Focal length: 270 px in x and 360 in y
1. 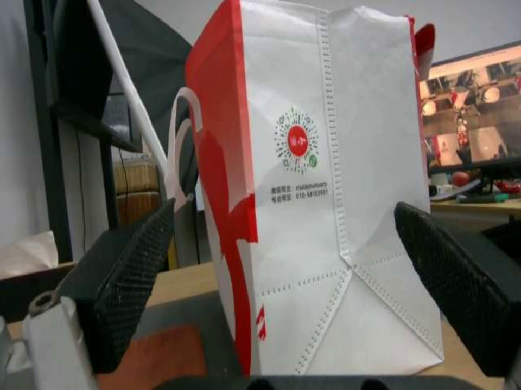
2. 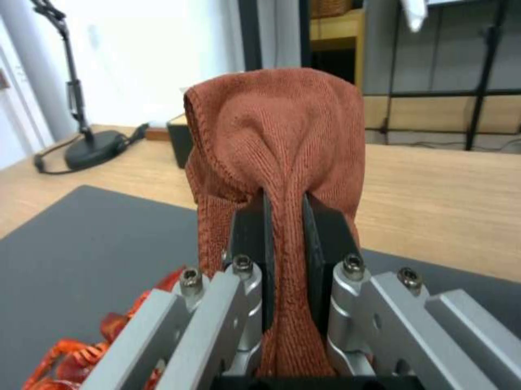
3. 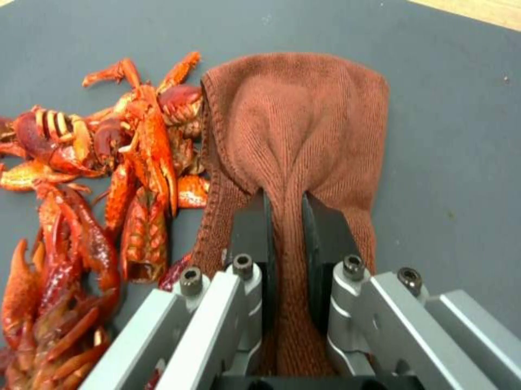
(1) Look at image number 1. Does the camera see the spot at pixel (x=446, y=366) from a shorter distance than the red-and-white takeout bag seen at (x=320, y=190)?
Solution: no
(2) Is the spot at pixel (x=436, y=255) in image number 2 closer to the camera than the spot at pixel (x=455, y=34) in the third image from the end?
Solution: yes
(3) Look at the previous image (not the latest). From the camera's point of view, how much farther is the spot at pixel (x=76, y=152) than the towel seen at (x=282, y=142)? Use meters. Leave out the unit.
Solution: 0.549
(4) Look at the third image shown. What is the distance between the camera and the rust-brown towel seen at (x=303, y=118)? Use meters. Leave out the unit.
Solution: 0.151
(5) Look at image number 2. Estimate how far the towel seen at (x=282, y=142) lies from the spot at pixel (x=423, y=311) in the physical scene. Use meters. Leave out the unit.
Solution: 0.088
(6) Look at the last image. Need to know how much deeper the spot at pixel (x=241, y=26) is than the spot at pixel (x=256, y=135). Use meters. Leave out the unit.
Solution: 0.117
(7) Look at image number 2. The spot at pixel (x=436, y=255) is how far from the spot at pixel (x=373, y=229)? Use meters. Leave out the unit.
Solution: 0.084
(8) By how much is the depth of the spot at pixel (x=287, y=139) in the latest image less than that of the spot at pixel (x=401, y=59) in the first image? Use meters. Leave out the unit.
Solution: 0.137
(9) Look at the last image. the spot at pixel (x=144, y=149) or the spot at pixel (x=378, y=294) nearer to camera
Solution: spot at pixel (x=378, y=294)
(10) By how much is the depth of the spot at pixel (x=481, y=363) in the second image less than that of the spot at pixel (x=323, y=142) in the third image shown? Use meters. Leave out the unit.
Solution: 0.082
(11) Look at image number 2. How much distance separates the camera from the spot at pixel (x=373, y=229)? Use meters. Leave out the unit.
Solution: 0.397
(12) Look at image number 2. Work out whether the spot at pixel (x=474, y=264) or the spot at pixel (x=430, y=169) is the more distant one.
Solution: spot at pixel (x=430, y=169)
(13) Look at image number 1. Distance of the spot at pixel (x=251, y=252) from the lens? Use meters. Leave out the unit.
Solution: 0.231
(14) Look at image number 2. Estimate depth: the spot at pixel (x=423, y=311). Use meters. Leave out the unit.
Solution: 0.067
